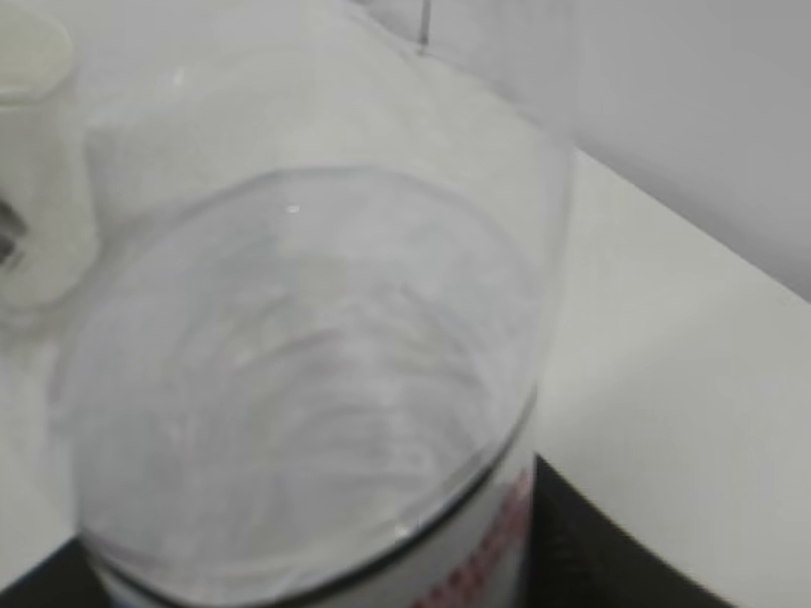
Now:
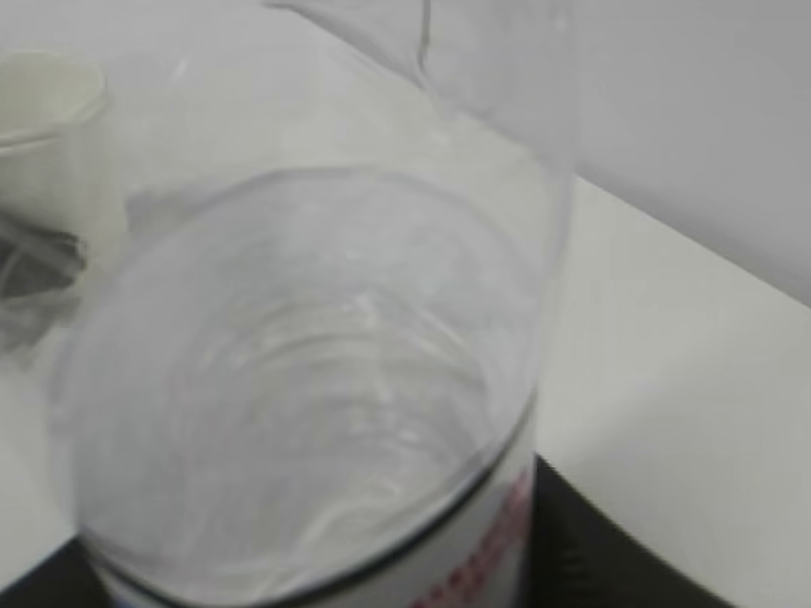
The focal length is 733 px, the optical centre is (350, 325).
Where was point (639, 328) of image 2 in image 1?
[615, 301]
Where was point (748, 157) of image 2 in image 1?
[732, 139]
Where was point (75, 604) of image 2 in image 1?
on the gripper
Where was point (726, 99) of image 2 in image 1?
[715, 79]
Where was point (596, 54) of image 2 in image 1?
[591, 25]
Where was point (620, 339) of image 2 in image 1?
[596, 310]
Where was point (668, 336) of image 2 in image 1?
[642, 309]
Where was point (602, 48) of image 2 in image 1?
[597, 20]
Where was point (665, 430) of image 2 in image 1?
[632, 400]
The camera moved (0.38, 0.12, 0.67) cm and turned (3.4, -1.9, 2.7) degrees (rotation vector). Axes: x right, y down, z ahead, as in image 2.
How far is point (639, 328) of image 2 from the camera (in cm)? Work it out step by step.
In image 1: (615, 301)
Lens distortion: small
Corrected for the turn = (615, 301) rotated by (-3.4, 1.9, -2.7) degrees = (642, 331)
Shift in x = 642 − 639 = 3 px, too small to triangulate
Depth ≈ 31.5 cm
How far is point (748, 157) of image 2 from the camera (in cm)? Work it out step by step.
In image 1: (732, 139)
Lens distortion: small
Corrected for the turn = (732, 139) rotated by (-3.4, 1.9, -2.7) degrees = (750, 163)
Shift in y = 163 − 157 = 6 px, too small to triangulate
Depth ≈ 34.7 cm
